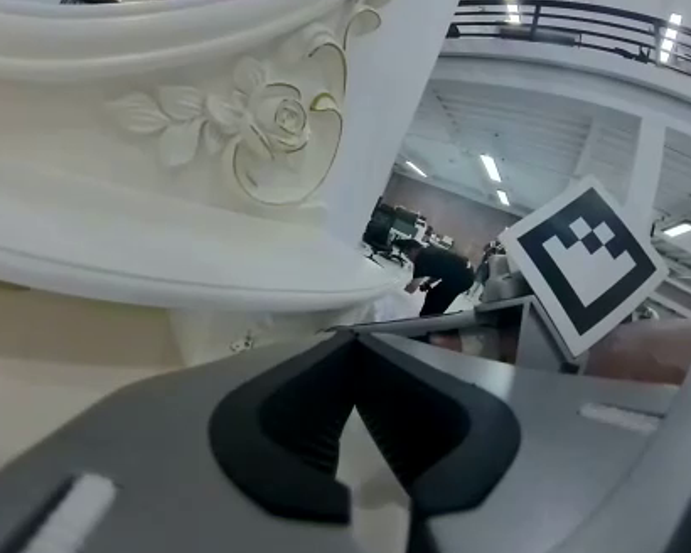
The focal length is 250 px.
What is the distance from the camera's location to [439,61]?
1.98 meters

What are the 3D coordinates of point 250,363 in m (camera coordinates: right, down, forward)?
(-0.033, 0.031, 0.087)

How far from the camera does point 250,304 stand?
0.13m

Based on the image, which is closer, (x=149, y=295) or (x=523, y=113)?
(x=149, y=295)

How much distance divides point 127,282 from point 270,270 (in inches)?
3.15

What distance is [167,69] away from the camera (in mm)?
119

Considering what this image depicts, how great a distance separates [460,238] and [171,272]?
17.810 ft

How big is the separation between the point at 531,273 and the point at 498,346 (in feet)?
0.14

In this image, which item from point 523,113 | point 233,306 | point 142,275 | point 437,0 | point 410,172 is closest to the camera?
point 142,275

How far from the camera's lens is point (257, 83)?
16.8 centimetres

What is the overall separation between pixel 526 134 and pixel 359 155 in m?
3.62

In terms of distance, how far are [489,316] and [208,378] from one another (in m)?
0.12

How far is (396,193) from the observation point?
16.806 ft

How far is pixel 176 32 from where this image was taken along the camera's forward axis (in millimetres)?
102

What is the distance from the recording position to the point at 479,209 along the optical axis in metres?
4.64

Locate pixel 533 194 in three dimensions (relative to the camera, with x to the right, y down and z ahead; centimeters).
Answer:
(321.5, -123.7, 355.3)

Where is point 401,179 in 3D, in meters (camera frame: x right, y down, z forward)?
(1.187, -1.989, 4.924)

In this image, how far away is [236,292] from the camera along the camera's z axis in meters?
0.12

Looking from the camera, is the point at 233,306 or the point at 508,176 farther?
the point at 508,176

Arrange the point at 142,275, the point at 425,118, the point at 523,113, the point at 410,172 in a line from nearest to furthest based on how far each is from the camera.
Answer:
the point at 142,275 → the point at 523,113 → the point at 425,118 → the point at 410,172

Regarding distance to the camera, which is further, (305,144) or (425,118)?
(425,118)

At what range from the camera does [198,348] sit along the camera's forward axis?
0.17 metres

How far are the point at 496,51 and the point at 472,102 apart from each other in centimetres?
91.2
